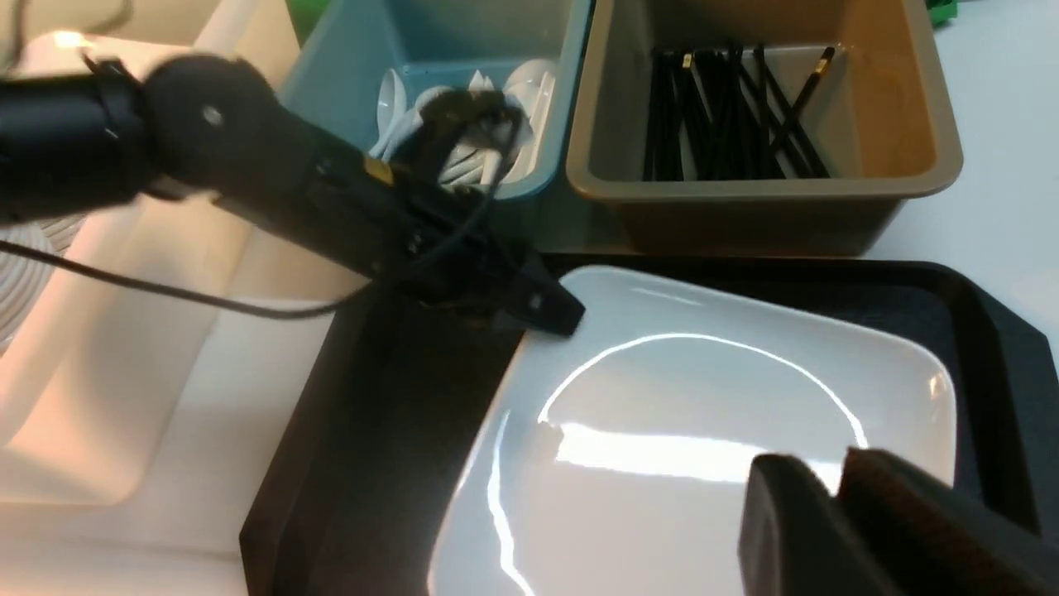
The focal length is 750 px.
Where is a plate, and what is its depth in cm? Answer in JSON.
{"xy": [700, 377], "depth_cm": 46.2}
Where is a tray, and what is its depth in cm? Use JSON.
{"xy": [347, 511], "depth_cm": 45.4}
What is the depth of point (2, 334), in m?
0.440
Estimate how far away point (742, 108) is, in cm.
60.4
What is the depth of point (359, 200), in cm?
34.7
